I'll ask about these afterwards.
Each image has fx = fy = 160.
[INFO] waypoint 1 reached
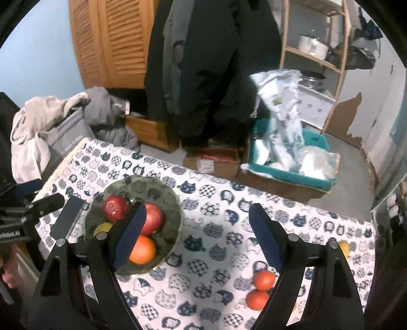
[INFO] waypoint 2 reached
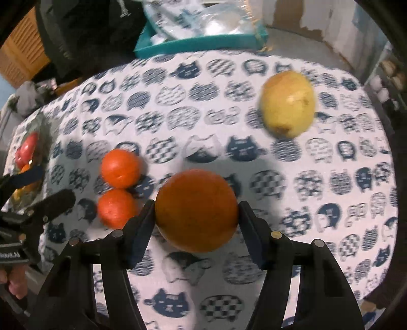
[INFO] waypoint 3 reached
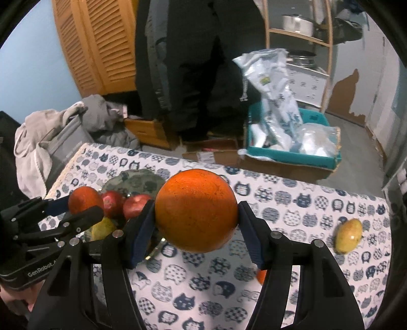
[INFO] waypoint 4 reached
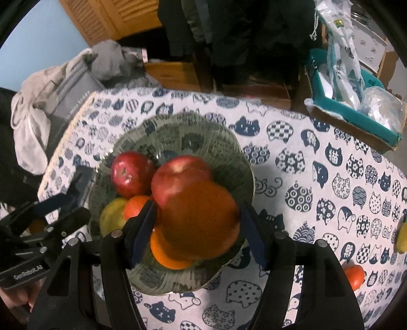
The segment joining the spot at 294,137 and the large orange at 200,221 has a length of 18 centimetres.
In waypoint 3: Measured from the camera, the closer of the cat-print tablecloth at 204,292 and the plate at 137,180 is the cat-print tablecloth.
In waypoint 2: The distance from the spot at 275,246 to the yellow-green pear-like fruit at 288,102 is 13 centimetres.
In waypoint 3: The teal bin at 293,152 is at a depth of 45 centimetres.
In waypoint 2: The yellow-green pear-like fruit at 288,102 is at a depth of 13 centimetres.
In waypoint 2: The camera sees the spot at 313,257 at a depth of 5 centimetres.
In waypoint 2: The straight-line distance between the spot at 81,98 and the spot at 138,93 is 13 centimetres.
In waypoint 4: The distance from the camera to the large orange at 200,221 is 9 centimetres.
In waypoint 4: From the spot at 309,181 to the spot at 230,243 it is 13 centimetres.
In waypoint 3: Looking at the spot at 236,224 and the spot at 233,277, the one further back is the spot at 233,277.
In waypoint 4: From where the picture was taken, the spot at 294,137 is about 19 centimetres away.
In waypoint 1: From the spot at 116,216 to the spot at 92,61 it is 97 centimetres.
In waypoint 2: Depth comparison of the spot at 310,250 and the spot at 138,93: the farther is the spot at 138,93.
